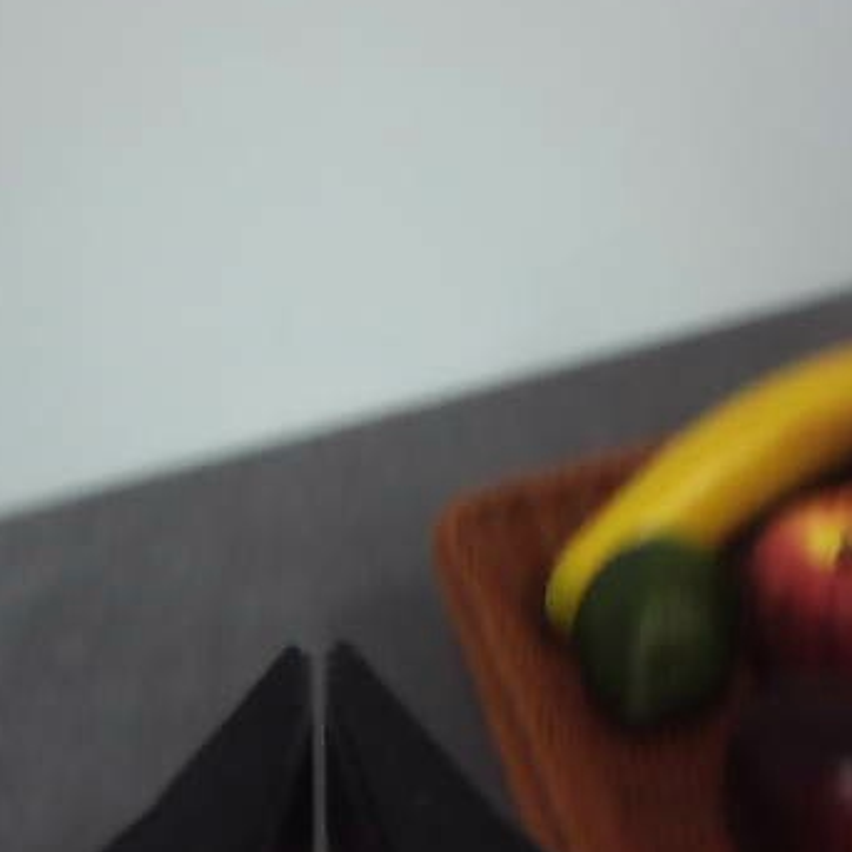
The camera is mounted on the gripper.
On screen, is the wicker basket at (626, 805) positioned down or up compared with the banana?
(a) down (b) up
(a)
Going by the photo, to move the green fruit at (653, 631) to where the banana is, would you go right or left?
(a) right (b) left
(a)
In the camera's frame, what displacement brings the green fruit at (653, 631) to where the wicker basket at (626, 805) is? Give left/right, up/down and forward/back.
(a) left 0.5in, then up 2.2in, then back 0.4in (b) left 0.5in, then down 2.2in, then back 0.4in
(b)
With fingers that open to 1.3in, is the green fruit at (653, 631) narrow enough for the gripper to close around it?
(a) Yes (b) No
(b)
